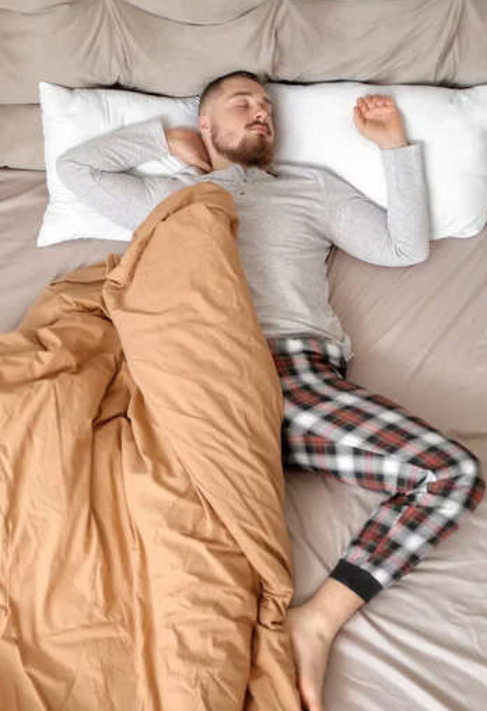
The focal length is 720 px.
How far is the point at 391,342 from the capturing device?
1.49 m

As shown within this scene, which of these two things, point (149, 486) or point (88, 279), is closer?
point (149, 486)

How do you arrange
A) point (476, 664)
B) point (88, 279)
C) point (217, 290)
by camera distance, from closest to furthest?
point (476, 664) → point (217, 290) → point (88, 279)

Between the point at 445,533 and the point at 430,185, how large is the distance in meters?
0.83

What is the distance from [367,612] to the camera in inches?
42.9

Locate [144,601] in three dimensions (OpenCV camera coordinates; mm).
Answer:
(-140, 349, 1015)

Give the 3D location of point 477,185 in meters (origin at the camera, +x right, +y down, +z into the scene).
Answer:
(0.53, -0.38, 1.63)

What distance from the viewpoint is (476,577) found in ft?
3.66

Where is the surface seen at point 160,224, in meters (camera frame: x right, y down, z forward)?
(-0.16, -0.24, 1.35)

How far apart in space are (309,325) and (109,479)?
1.71ft

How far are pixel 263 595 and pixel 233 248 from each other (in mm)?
602

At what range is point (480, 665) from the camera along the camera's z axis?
3.33 feet

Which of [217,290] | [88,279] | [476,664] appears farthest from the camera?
[88,279]

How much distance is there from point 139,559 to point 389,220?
908 mm

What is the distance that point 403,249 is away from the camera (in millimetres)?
1554

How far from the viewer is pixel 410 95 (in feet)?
5.34

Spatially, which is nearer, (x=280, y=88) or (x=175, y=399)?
(x=175, y=399)

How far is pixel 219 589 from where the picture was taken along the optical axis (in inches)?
39.5

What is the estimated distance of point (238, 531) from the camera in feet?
3.46

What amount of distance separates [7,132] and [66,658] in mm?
1361

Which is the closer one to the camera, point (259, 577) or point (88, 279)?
point (259, 577)

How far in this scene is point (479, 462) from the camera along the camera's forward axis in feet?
3.87

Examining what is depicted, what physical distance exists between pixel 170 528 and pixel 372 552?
321mm
